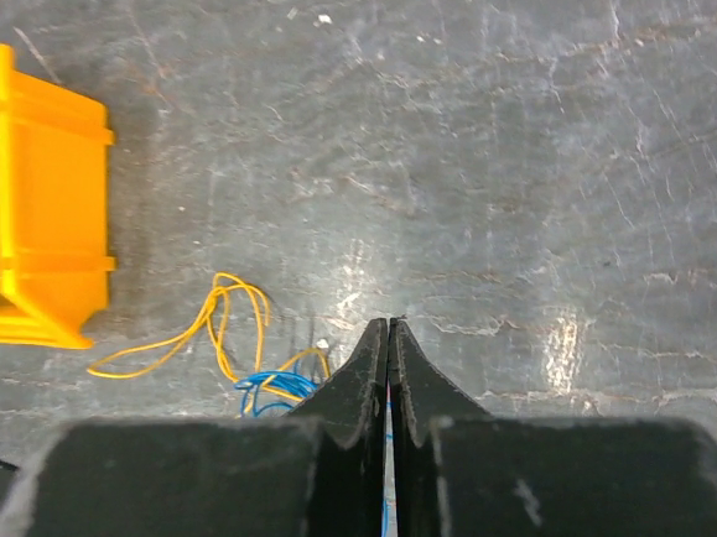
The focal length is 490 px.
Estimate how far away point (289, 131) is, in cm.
30.7
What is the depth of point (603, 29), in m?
0.259
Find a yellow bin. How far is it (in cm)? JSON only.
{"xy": [56, 136], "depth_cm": 29.7}
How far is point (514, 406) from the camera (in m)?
0.273
